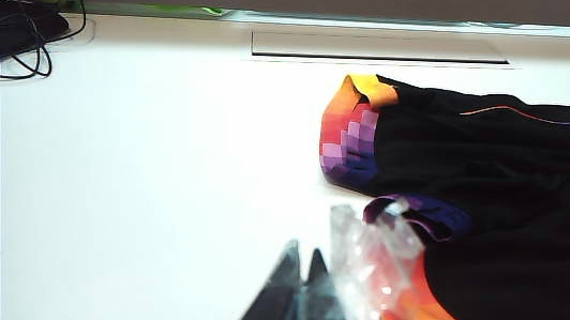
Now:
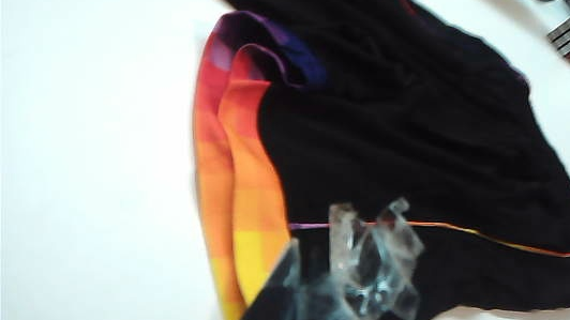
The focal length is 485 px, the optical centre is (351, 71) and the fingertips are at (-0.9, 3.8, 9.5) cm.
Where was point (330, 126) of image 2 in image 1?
[498, 262]
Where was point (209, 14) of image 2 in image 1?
[356, 212]
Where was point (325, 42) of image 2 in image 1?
[457, 188]
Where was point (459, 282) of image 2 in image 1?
out of view
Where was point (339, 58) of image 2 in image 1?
[476, 196]
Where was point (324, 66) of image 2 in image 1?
[464, 211]
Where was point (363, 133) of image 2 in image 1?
[532, 254]
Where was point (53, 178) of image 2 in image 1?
out of view
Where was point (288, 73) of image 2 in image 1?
[433, 231]
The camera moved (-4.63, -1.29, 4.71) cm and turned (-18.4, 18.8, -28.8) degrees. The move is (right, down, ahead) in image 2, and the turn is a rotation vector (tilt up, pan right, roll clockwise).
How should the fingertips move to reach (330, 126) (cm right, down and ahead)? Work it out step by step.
Same point in image 1: (498, 262)
Lens distortion: small
Without the rotation = (498, 262) rotated by (18.4, -18.8, 28.8) degrees = (272, 104)
Disparity in x = 272 - 330 = -58 px
Pixels from centre = 272 - 351 = -79 px
Depth = (focal length * move right - pixels from centre * move ahead) / disparity = (485 * (-4.63) - (-79) * 4.71) / (-58) = (-2245.55 - (-372.09)) / (-58) = -1873.46 / (-58) = 32.3 cm
Right of the camera = (x - centre x) * depth / focal length = (330 - 351) * 32.3 / 485 = -1.4 cm
Down from the camera = (y - centre y) * depth / focal length = (126 - 71) * 32.3 / 485 = 3.7 cm
Offset = (right, down, depth) - fingertips = (-1.4, 3.7, 32.3) - (-0.9, 3.8, 9.5) = (-0.5, -0.1, 22.8) cm
Is that point where the fingertips would close? no
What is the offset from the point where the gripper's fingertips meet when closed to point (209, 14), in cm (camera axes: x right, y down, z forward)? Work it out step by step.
Same point in image 1: (356, 212)
Lens distortion: small
Without the rotation = (356, 212) rotated by (18.4, -18.8, 28.8) degrees = (167, 5)
Disparity in x = 167 - 209 = -42 px
Pixels from centre = 167 - 351 = -184 px
Depth = (focal length * move right - pixels from centre * move ahead) / disparity = (485 * (-4.63) - (-184) * 4.71) / (-42) = (-2245.55 - (-866.64)) / (-42) = -1378.91 / (-42) = 32.8 cm
Right of the camera = (x - centre x) * depth / focal length = (209 - 351) * 32.8 / 485 = -9.6 cm
Down from the camera = (y - centre y) * depth / focal length = (14 - 71) * 32.8 / 485 = -3.9 cm
Offset = (right, down, depth) - fingertips = (-9.6, -3.9, 32.8) - (-0.9, 3.8, 9.5) = (-8.7, -7.7, 23.3) cm
Is that point where the fingertips would close? no
